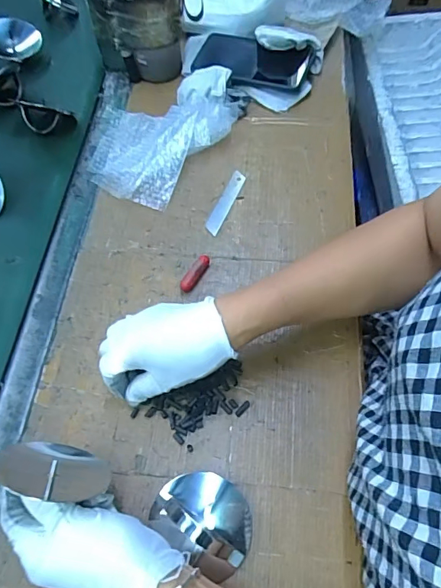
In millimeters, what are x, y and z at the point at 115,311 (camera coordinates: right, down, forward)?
(-112, 20, 459)

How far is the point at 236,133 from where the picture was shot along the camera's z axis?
24.01 inches

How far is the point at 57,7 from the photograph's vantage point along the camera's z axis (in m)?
0.763

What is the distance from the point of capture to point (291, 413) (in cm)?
39.5

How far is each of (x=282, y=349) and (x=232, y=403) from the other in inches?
3.03

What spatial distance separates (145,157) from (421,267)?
0.353 m

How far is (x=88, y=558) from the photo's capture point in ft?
0.845

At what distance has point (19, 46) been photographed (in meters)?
0.710

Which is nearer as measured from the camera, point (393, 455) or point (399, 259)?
point (393, 455)

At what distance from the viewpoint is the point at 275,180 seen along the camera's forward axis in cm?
56.0

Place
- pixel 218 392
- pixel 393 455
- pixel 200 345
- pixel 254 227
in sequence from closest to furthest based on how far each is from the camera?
pixel 393 455
pixel 200 345
pixel 218 392
pixel 254 227

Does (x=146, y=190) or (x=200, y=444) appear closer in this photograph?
(x=200, y=444)

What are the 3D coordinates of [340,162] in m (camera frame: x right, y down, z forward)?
(0.151, -0.163, 0.575)

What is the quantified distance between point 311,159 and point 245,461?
15.39 inches

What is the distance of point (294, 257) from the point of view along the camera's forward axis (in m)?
0.498

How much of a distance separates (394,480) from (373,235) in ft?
0.696

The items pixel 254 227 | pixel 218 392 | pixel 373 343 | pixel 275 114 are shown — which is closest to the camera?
pixel 218 392

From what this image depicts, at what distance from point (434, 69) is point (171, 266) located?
64.4 centimetres

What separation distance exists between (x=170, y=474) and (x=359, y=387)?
7.74 inches

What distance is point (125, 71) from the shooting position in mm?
672

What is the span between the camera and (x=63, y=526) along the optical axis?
0.872 ft

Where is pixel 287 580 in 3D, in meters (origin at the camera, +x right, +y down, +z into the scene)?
(0.053, 0.227, 0.318)

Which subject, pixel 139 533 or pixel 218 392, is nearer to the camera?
pixel 139 533
